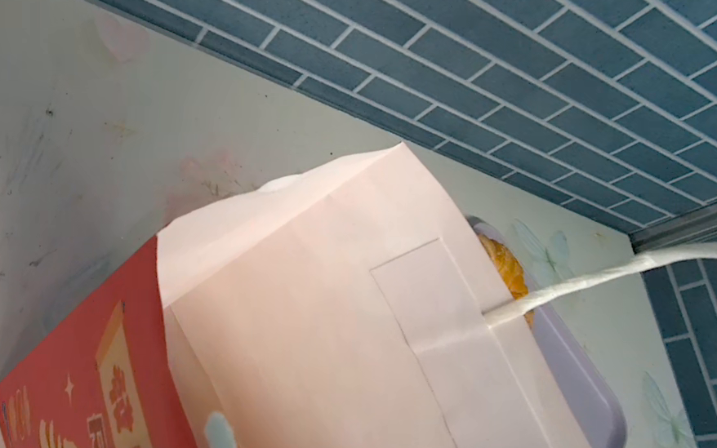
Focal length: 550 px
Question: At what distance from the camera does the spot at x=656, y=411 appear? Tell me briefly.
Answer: Around 0.837 m.

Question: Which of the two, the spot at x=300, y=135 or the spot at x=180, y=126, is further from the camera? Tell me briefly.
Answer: Probably the spot at x=300, y=135.

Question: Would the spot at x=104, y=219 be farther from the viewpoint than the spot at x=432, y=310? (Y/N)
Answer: Y.

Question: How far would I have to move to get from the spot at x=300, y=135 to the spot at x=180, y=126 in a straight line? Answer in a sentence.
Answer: They're about 0.150 m apart.

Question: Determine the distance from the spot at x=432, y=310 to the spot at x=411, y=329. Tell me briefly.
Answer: 0.010 m

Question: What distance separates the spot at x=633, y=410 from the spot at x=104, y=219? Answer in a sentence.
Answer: They're about 0.690 m apart.

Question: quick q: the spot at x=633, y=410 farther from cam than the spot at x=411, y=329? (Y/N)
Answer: Y.

